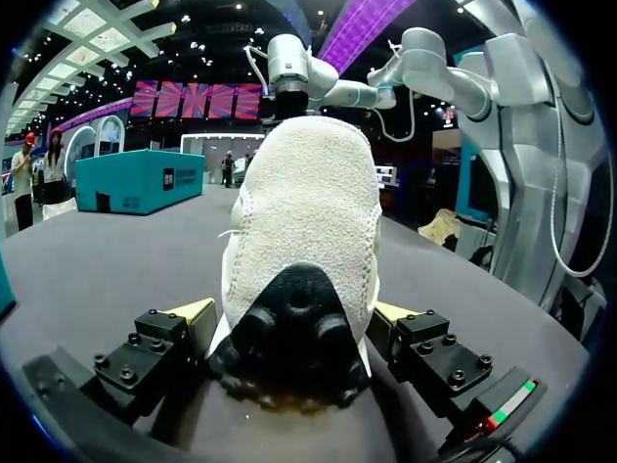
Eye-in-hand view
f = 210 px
Who is nearer to the camera, the surface at (x=141, y=284) or the surface at (x=435, y=221)? Reply in plain English.
Answer: The nearer one is the surface at (x=141, y=284).
Measured from the camera, is the surface at (x=144, y=289) farther than the surface at (x=228, y=114)? (Y/N)
Answer: N
Is the surface at (x=322, y=200) less than 30 millimetres away from where the picture was taken? (Y/N)
Answer: N
The surface at (x=215, y=198) to the surface at (x=435, y=221), how far? Use mm. Reply in plain English.
Answer: Approximately 2323 millimetres.
Please tell me the depth of the surface at (x=197, y=170) as seen from the camera. Use mm. Reply in plain English.
Answer: That's 598 millimetres.
Distance of the surface at (x=215, y=198) from the lens? Use mm. Reply in plain English.
Answer: About 614 millimetres from the camera.
